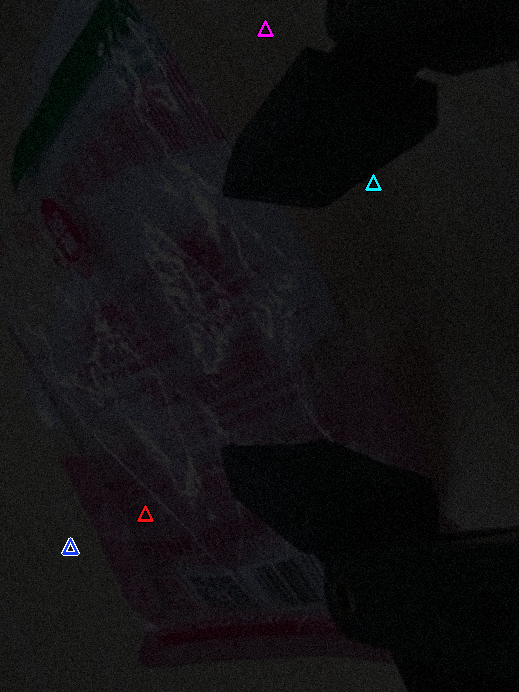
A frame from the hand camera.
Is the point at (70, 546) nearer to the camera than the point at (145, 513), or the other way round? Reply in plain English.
It looks like the point at (145, 513) is nearer.
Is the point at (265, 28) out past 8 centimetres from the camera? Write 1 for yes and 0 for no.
1
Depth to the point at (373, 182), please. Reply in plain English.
Approximately 15.0 centimetres.
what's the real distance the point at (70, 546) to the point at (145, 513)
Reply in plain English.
roughly 11.7 centimetres
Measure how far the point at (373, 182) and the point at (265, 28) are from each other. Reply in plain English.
approx 6.6 centimetres
